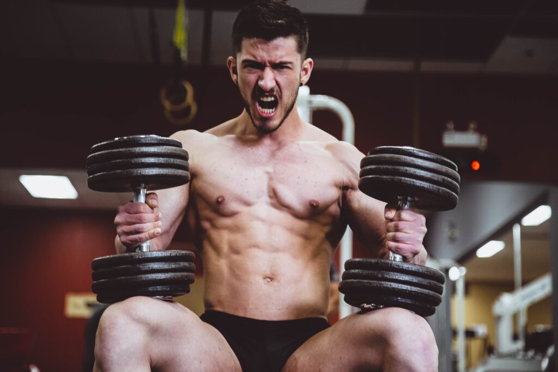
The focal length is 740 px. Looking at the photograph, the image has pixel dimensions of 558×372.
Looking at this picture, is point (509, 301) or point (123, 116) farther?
point (509, 301)

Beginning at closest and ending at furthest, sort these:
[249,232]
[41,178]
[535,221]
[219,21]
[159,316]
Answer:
[159,316] < [249,232] < [219,21] < [41,178] < [535,221]

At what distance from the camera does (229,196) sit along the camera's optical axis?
2.20 meters

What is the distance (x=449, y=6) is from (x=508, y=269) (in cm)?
797

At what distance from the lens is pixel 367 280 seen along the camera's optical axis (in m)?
1.87

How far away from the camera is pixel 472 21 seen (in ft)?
17.9

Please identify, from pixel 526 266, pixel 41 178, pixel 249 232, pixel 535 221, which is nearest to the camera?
pixel 249 232

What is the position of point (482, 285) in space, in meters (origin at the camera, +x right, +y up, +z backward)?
(3.77, -1.85, -13.65)

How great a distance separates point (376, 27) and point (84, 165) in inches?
104

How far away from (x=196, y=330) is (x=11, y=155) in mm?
4728

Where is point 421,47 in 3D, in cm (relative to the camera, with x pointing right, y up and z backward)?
(115, 112, -597)

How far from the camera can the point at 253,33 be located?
7.04 feet

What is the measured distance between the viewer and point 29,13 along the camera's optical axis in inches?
218

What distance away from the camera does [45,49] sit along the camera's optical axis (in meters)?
6.19

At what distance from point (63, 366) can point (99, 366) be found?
22.2ft

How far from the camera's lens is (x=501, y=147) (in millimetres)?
6297

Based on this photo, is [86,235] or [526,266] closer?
[86,235]

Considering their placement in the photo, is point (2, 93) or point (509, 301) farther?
point (509, 301)

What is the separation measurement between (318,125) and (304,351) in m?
4.59

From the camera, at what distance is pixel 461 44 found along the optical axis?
597cm

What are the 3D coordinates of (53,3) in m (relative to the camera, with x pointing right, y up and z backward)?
(-1.65, 1.34, -5.40)

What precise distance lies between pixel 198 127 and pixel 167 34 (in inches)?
32.0

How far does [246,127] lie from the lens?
7.70 ft
